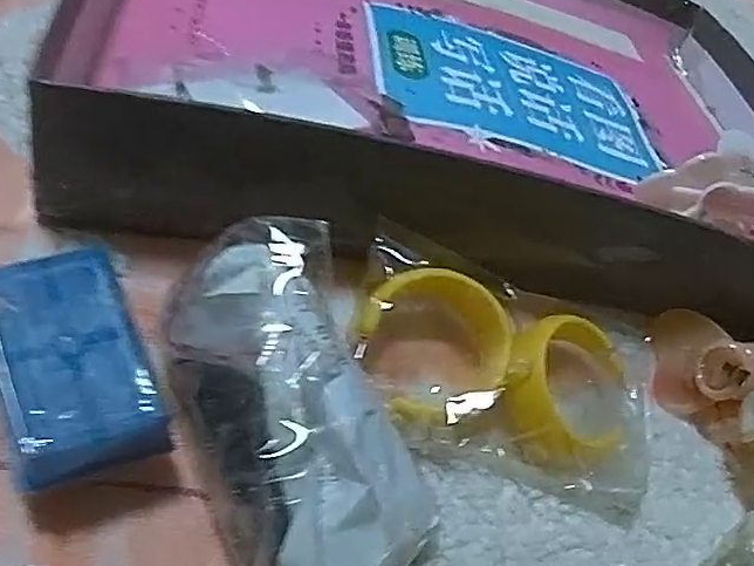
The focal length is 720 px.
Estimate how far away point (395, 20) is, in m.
0.259
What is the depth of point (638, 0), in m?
0.328
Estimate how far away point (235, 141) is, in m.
0.149
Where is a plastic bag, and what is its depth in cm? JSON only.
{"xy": [323, 505], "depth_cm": 12.5}
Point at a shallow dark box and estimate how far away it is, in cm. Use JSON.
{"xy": [135, 162], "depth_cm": 15.2}
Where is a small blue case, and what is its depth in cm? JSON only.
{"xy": [63, 357], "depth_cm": 12.6}
